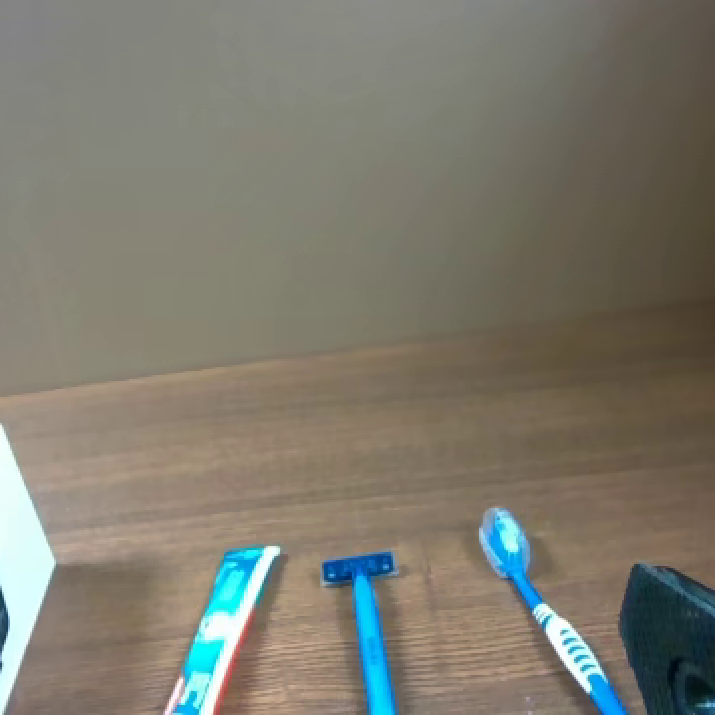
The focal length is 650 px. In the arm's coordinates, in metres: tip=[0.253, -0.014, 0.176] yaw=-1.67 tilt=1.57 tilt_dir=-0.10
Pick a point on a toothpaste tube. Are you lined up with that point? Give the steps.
Toothpaste tube: pixel (245, 565)
Where the gripper would land if lowered straight down: below the picture
Offset right in the picture ≈ -0.069 m
Offset up in the picture ≈ 0.204 m
Picture right, in the arm's axes = (cos(yaw), sin(yaw)) = (cos(-1.67), sin(-1.67)) = (-0.099, -0.995)
Picture up, in the arm's axes = (-sin(yaw), cos(yaw)) = (0.995, -0.099)
Move = offset right * picture right + offset up * picture up = -0.069 * (-0.099, -0.995) + 0.204 * (0.995, -0.099) = (0.210, 0.048) m
Goal = tip + move = (0.253, -0.014) + (0.210, 0.048) = (0.463, 0.034) m
Length of the move = sqrt(0.210^2 + 0.048^2) = 0.215 m
Lined up (within 0.02 m)? 0.215 >= 0.02, so no
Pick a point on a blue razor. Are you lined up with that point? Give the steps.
Blue razor: pixel (356, 569)
Where the gripper would land if lowered straight down: below the picture
Offset right in the picture ≈ -0.007 m
Offset up in the picture ≈ 0.198 m
Picture right, in the arm's axes = (cos(yaw), sin(yaw)) = (cos(-1.67), sin(-1.67)) = (-0.099, -0.995)
Picture up, in the arm's axes = (-sin(yaw), cos(yaw)) = (0.995, -0.099)
Move = offset right * picture right + offset up * picture up = -0.007 * (-0.099, -0.995) + 0.198 * (0.995, -0.099) = (0.198, -0.013) m
Goal = tip + move = (0.253, -0.014) + (0.198, -0.013) = (0.451, -0.027) m
Length of the move = sqrt(0.198^2 + (-0.013)^2) = 0.198 m
Lined up (within 0.02 m)? 0.198 >= 0.02, so no
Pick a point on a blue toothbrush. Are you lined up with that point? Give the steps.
Blue toothbrush: pixel (505, 545)
Where the gripper would land if lowered straight down: below the picture
Offset right in the picture ≈ 0.073 m
Offset up in the picture ≈ 0.197 m
Picture right, in the arm's axes = (cos(yaw), sin(yaw)) = (cos(-1.67), sin(-1.67)) = (-0.099, -0.995)
Picture up, in the arm's axes = (-sin(yaw), cos(yaw)) = (0.995, -0.099)
Move = offset right * picture right + offset up * picture up = 0.073 * (-0.099, -0.995) + 0.197 * (0.995, -0.099) = (0.189, -0.092) m
Goal = tip + move = (0.253, -0.014) + (0.189, -0.092) = (0.442, -0.106) m
Length of the move = sqrt(0.189^2 + (-0.092)^2) = 0.210 m
Lined up (within 0.02 m)? 0.210 >= 0.02, so no
